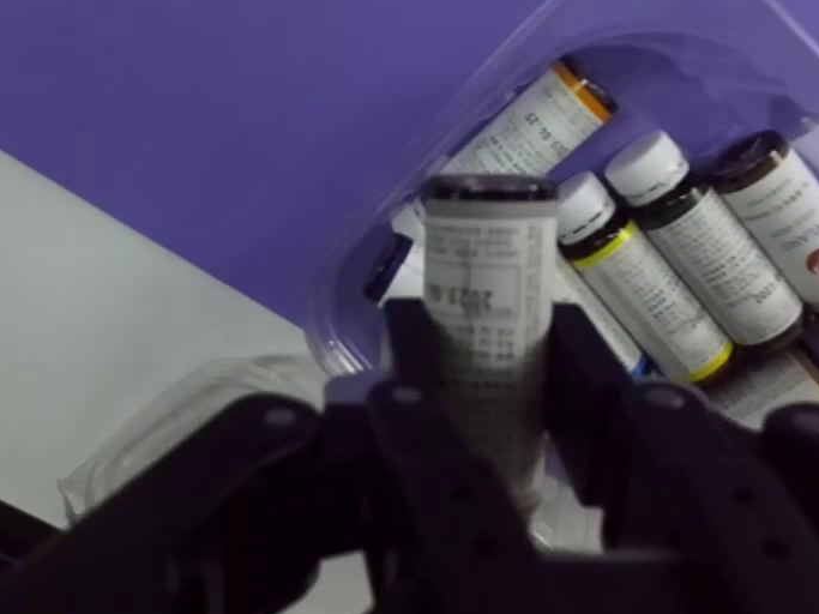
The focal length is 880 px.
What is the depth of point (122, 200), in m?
0.325
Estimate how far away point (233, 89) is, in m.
0.303
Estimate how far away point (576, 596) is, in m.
0.090
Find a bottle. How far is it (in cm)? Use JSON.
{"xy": [690, 224], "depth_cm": 26.8}
